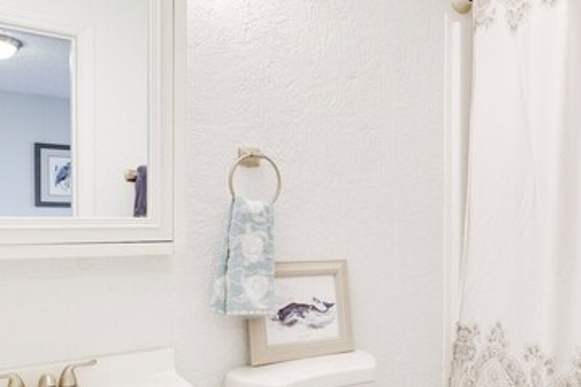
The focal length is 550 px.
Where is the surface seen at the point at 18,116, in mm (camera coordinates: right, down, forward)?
(-596, -167, 1348)

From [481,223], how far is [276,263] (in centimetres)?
69

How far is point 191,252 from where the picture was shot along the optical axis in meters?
1.54

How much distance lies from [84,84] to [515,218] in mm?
1242

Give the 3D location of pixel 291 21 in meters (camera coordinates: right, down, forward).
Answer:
(0.01, -0.51, 1.70)

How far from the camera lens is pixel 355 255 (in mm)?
1767

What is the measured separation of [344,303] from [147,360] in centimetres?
59

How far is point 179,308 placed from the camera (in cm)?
152

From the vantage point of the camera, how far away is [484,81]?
179 centimetres

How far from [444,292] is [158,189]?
1.06m

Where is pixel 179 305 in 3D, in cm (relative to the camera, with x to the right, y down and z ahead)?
(-29, 30, 152)

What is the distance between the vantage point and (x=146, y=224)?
1.41 meters

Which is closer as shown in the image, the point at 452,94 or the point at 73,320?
the point at 73,320

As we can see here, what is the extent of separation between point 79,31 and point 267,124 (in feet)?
1.70

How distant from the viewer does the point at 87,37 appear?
55.7 inches

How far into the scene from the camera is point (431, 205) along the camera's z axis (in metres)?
1.90

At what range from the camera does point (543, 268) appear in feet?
4.96

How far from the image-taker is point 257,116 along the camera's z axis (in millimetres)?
1634

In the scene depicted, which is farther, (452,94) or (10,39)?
(452,94)

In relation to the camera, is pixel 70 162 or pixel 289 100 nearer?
pixel 70 162

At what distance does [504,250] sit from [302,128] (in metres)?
0.74
